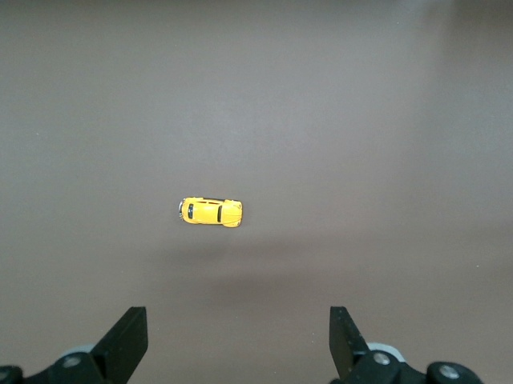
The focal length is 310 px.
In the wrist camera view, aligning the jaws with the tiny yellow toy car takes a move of 3.8 in left and 0.2 in up.
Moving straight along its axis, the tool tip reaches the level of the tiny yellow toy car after 14.4 in.
